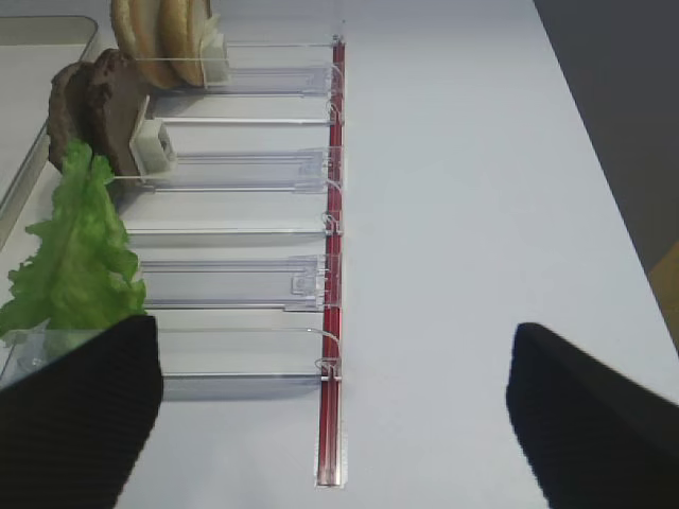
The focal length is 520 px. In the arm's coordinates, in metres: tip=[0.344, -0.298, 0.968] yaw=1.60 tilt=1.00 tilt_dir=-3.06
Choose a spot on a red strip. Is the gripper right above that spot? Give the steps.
Red strip: at (329, 435)
Spot straight below the gripper: (365, 486)
Gap right in the image ≈ -0.018 m
Gap up in the image ≈ 0.025 m
Image right, in the arm's axes = (cos(yaw), sin(yaw)) = (cos(1.60), sin(1.60)) = (-0.029, 1.000)
Image up, in the arm's axes = (-sin(yaw), cos(yaw)) = (-1.000, -0.029)
Move = gap right · image right + gap up · image up = -0.018 · (-0.029, 1.000) + 0.025 · (-1.000, -0.029) = (-0.024, -0.019) m
Goal = tip + move = (0.344, -0.298) + (-0.024, -0.019) = (0.320, -0.317) m
Length of the move = √((-0.024)² + (-0.019)²) = 0.031 m
Lined up (within 0.02 m)? 0.031 ≥ 0.02, so no
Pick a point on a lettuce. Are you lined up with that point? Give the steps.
Lettuce: at (79, 285)
Spot straight below the gripper: (365, 486)
Gap right in the image ≈ -0.149 m
Gap up in the image ≈ 0.091 m
Image right, in the arm's axes = (cos(yaw), sin(yaw)) = (cos(1.60), sin(1.60)) = (-0.029, 1.000)
Image up, in the arm's axes = (-sin(yaw), cos(yaw)) = (-1.000, -0.029)
Move = gap right · image right + gap up · image up = -0.149 · (-0.029, 1.000) + 0.091 · (-1.000, -0.029) = (-0.087, -0.152) m
Goal = tip + move = (0.344, -0.298) + (-0.087, -0.152) = (0.257, -0.450) m
Length of the move = √((-0.087)² + (-0.152)²) = 0.175 m
Lined up (within 0.02 m)? 0.175 ≥ 0.02, so no
